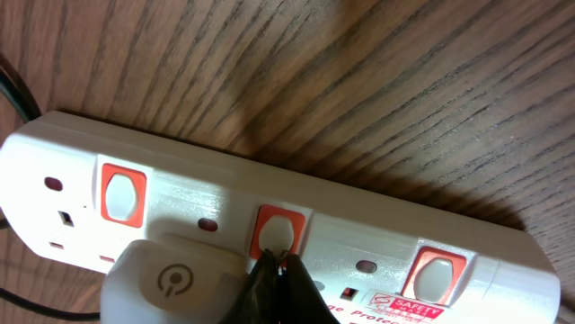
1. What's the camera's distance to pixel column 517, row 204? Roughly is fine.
about 104 mm
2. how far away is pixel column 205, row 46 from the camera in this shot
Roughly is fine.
about 89 mm
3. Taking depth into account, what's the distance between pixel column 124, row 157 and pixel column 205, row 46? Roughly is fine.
about 46 mm
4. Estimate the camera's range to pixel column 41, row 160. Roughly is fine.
about 98 mm
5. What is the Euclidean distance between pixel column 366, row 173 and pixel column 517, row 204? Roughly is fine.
about 55 mm
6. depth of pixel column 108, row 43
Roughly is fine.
about 94 mm
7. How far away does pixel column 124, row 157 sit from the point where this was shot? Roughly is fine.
about 98 mm
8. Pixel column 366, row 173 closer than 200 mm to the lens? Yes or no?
yes
